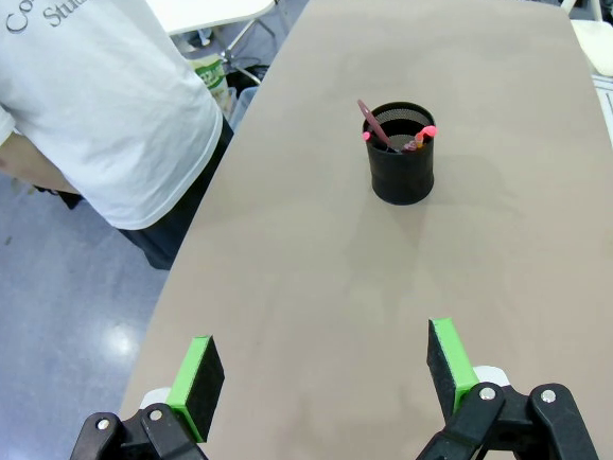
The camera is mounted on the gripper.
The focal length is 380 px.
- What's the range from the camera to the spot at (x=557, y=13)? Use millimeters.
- 609 mm
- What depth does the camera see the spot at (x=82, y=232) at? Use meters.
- 2.013 m
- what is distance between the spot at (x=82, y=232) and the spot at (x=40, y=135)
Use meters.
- 1.802 m
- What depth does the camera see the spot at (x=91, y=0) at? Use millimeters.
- 419 mm
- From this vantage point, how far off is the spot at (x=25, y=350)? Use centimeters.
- 171.2 cm
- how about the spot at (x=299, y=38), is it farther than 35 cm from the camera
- yep
